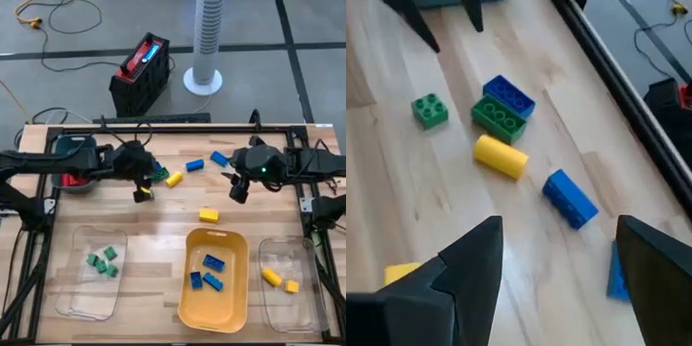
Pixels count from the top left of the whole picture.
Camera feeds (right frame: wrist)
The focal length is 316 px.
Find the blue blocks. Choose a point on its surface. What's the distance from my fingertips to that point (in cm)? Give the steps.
Where the fingertips would meet: at (558, 230), depth ~ 10.9 cm
Blue blocks: at (570, 198), depth ~ 34.2 cm
Forward = object depth - fingertip depth = 34.2 - 10.9 = 23.3 cm
Right of the fingertips ~ 3.5 cm
Down from the fingertips ~ 0.5 cm
Straight-line distance = sqrt(forward**2 + right**2 + down**2) = sqrt(23.3**2 + 3.5**2 + 0.5**2) = 23.6 cm
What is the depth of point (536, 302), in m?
0.32
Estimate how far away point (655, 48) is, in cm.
207.7
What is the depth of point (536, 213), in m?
0.36
